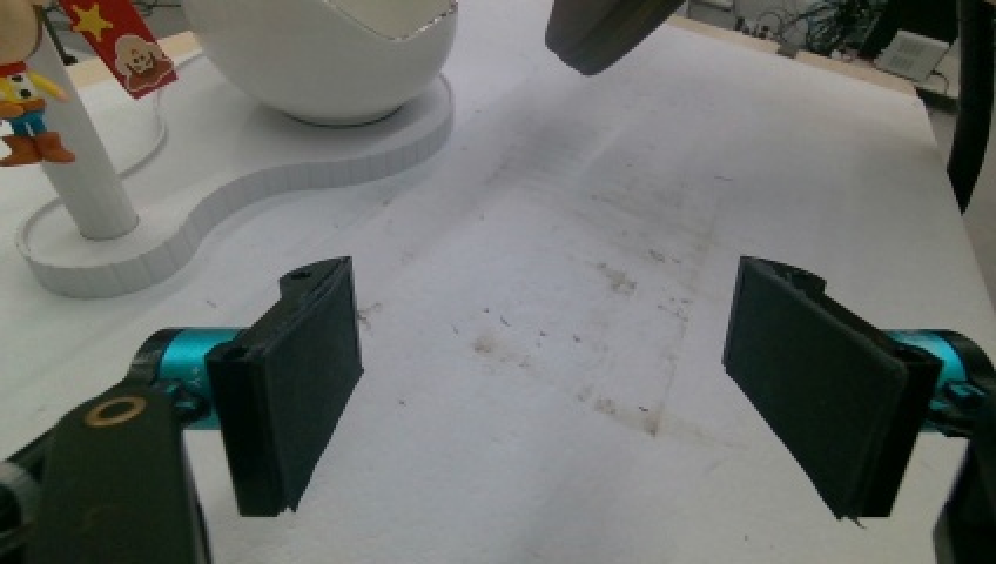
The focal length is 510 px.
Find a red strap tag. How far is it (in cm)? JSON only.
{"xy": [102, 29], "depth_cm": 15.6}
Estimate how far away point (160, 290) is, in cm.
19.9
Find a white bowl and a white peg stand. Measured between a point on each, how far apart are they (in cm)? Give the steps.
White bowl: pixel (334, 59), depth ≈ 23.2 cm
White peg stand: pixel (240, 156), depth ≈ 25.0 cm
Difference across the image ≈ 6.6 cm
Depth difference = 25.0 − 23.2 = 1.8 cm
Total distance = √(difference across the image² + depth difference²) = √(6.6² + 1.8²) = 6.8 cm
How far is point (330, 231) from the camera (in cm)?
24.0
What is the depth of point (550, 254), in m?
0.248
